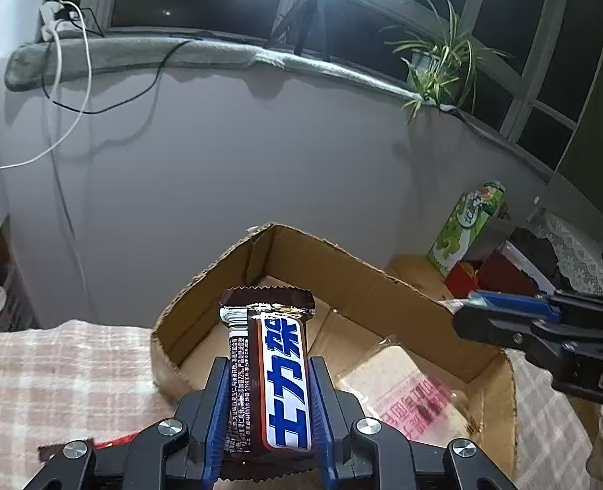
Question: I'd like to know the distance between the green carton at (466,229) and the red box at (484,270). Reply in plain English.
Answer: Measured point to point, the green carton at (466,229) and the red box at (484,270) are 5.2 inches apart.

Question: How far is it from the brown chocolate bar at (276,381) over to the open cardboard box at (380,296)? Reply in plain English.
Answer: Straight-line distance, the brown chocolate bar at (276,381) to the open cardboard box at (380,296): 7.6 inches.

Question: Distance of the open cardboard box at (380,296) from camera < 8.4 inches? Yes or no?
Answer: no

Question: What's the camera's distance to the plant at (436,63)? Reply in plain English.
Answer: The plant at (436,63) has a depth from the camera of 20.8 inches.

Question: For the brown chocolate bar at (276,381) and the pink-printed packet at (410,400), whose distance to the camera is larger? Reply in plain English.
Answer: Between the brown chocolate bar at (276,381) and the pink-printed packet at (410,400), the greater distance from the camera belongs to the pink-printed packet.

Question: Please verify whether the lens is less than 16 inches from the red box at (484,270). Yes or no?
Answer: no

